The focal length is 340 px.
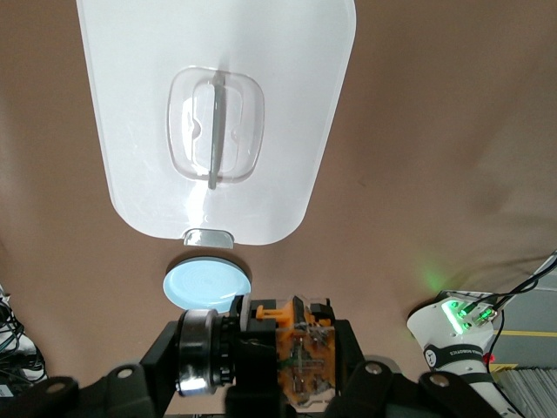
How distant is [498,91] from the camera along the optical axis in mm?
507

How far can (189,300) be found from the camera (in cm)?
76.6

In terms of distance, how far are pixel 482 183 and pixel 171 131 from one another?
560 mm

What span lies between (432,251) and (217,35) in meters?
0.636

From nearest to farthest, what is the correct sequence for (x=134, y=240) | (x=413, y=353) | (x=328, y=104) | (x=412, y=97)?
1. (x=328, y=104)
2. (x=412, y=97)
3. (x=134, y=240)
4. (x=413, y=353)

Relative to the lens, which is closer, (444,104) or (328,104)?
(328,104)

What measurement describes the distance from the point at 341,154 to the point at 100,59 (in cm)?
37.2

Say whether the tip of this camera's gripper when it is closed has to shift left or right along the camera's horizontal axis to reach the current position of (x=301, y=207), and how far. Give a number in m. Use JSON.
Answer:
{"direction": "right", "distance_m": 0.037}

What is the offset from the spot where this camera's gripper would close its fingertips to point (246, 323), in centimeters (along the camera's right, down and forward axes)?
(-0.3, -1.5, -3.0)

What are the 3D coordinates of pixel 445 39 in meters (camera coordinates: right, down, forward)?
(0.225, -0.233, 0.455)

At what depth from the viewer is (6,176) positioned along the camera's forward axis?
0.536m

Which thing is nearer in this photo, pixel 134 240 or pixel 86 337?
pixel 134 240

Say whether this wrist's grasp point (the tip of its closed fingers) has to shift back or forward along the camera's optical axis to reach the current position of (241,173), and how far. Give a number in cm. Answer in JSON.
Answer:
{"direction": "forward", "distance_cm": 22.4}

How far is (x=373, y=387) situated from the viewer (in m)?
0.101

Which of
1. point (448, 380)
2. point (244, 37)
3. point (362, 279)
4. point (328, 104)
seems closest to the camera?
point (448, 380)

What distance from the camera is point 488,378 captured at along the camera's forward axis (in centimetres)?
72.7

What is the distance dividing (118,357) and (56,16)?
2.775 feet

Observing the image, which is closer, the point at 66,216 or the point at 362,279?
the point at 66,216

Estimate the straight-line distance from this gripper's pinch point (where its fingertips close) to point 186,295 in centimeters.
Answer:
64.0

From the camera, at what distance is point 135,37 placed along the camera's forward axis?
28.9 centimetres

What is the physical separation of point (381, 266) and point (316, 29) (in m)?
0.576

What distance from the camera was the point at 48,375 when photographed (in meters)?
0.962

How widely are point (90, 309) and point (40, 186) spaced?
1.158 feet

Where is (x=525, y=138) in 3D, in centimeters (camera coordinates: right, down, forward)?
(41.5, -12.1, 56.5)

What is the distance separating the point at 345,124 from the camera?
524mm

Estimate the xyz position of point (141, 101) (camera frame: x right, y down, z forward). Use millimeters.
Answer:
(-135, -106, 326)

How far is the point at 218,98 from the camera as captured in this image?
1.071 ft
